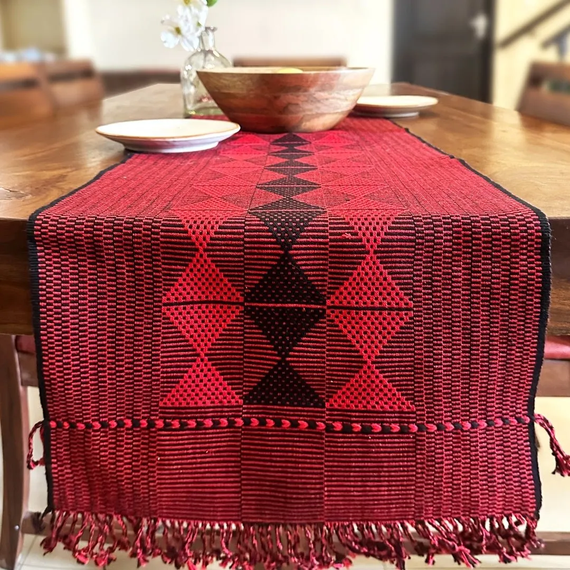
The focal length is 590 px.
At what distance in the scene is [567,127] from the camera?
1075 mm

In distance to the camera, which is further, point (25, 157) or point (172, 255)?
point (25, 157)

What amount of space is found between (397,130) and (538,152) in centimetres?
29

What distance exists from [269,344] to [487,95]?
4.16 m

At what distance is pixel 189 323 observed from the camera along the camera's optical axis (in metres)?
0.55

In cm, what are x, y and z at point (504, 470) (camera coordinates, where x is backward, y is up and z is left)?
(-57, -18, -21)

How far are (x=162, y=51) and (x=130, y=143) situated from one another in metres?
3.51

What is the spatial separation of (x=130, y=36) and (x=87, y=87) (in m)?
2.14

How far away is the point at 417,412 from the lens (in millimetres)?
557

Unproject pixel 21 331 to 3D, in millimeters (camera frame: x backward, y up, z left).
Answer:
(-599, -47, 267)

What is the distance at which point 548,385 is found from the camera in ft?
2.78

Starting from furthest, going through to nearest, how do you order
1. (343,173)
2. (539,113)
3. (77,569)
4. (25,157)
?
(539,113) > (77,569) > (25,157) > (343,173)

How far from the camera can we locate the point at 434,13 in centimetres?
401

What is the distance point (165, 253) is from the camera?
0.54 metres

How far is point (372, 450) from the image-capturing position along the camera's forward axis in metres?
0.56

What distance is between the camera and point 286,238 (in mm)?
527

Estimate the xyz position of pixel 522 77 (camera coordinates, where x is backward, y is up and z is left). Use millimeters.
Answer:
(-4148, 1456, -1668)

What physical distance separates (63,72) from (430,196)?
172 centimetres

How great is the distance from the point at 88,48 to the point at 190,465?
403 cm

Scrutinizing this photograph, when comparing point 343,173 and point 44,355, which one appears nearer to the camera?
point 44,355

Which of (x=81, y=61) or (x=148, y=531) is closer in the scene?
(x=148, y=531)

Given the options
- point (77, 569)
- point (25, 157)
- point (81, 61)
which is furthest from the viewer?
point (81, 61)

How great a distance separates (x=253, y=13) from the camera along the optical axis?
3.92 m
